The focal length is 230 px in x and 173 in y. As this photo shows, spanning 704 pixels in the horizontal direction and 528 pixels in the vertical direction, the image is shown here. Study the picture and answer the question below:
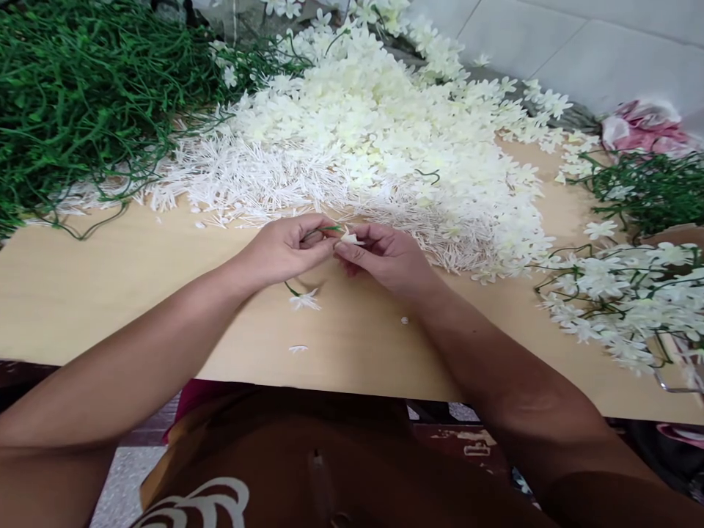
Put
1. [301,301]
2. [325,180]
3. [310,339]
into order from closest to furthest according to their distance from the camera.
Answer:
[301,301] < [310,339] < [325,180]

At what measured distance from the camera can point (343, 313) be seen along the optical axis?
0.246 meters

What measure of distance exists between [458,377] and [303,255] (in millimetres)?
209

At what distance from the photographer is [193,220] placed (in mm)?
233

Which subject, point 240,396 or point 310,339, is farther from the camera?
point 240,396

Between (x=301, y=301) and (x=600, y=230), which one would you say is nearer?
(x=301, y=301)

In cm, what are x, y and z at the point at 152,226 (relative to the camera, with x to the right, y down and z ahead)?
(-21.6, -5.4, 22.1)

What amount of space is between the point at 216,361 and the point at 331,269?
0.532 ft

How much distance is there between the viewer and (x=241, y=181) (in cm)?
25.2

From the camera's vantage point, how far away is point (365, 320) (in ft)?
0.819

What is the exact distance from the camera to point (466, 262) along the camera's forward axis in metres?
0.308

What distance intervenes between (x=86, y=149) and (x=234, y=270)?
0.716 feet

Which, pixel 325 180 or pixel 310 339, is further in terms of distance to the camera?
pixel 325 180

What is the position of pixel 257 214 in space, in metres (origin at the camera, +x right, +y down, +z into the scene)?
(-0.109, -0.076, 0.253)

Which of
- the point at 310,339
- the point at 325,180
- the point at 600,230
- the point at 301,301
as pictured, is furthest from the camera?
the point at 600,230

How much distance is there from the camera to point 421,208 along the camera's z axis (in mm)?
306

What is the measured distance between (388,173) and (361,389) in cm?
31.0

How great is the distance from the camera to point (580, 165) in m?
0.441

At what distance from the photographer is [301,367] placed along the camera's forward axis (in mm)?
216

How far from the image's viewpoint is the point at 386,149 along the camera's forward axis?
0.317 metres

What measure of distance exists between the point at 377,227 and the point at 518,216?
0.230m

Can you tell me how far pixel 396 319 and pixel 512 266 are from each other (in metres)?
0.176

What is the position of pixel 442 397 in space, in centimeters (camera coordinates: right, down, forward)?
(8.3, 16.8, 23.4)
